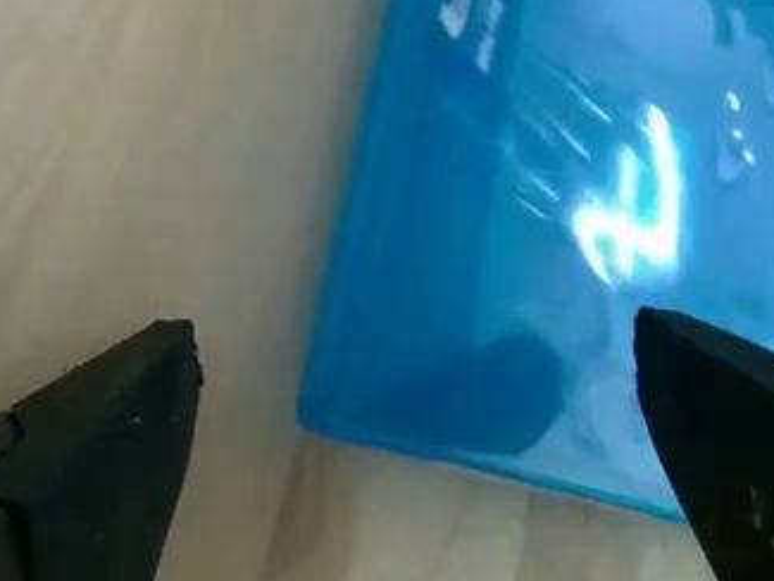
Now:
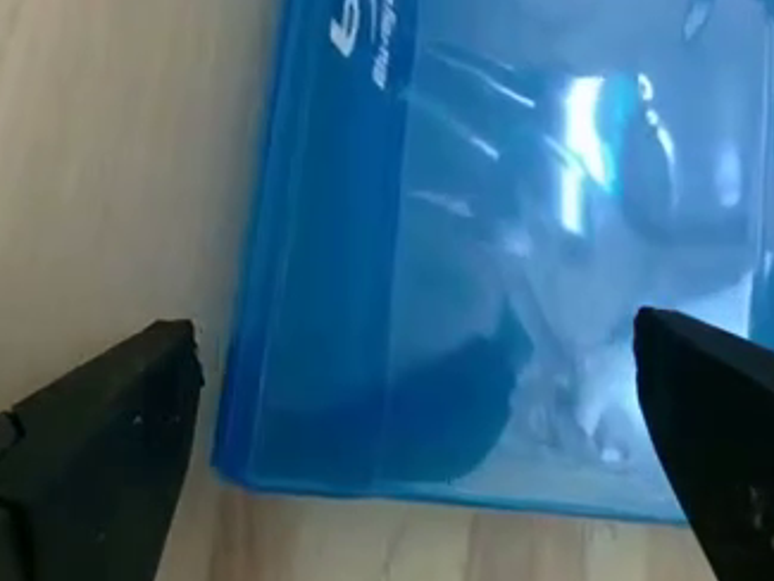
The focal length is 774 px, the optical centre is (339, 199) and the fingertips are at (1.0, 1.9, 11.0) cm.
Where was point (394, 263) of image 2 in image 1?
[482, 246]
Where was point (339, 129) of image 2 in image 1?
[438, 110]
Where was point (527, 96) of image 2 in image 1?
[605, 111]
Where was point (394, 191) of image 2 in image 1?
[488, 177]
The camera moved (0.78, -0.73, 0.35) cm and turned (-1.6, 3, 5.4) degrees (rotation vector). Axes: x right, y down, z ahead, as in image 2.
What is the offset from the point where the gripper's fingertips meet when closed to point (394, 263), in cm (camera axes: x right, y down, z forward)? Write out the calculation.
Same point in image 1: (482, 246)
Lens distortion: small
Without the rotation = (482, 246) rotated by (1.6, -3, -5.4) degrees = (443, 212)
Disparity in y = 212 - 263 = -51 px
Pixels from centre = 212 - 199 = 13 px
Depth = (focal length · move down - pixels from centre · move ahead) / disparity = (774 · (-0.73) - 13 · 0.35) / (-51) = (-565.02 - 4.55) / (-51) = -569.57 / (-51) = 11.2 cm
Right of the camera = (x - centre x) · depth / focal length = (394 - 339) · 11.2 / 774 = 0.8 cm
Down from the camera = (y - centre y) · depth / focal length = (263 - 199) · 11.2 / 774 = 0.9 cm
Offset = (right, down, depth) - fingertips = (0.8, 0.9, 11.2) - (1.0, 1.9, 11.0) = (-0.2, -1.0, 0.2) cm
Would closing now pinch that exact spot? maybe
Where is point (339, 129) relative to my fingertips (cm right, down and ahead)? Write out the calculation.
Same point in image 1: (438, 110)
Lens distortion: small
Without the rotation = (438, 110) rotated by (1.6, -3, -5.4) degrees = (388, 82)
Disparity in x = 388 - 339 = 49 px
Pixels from centre = 388 - 339 = 49 px
Depth = (focal length · move right - pixels from centre · move ahead) / disparity = (774 · 0.78 - 49 · 0.35) / 49 = (603.72 - 17.15) / 49 = 586.57 / 49 = 12.0 cm
Right of the camera = (x - centre x) · depth / focal length = (339 - 339) · 12.0 / 774 = 0.0 cm
Down from the camera = (y - centre y) · depth / focal length = (129 - 199) · 12.0 / 774 = -1.1 cm
Offset = (right, down, depth) - fingertips = (0.0, -1.1, 12.0) - (1.0, 1.9, 11.0) = (-1.0, -3.0, 1.0) cm
Would closing now pinch that exact spot? no
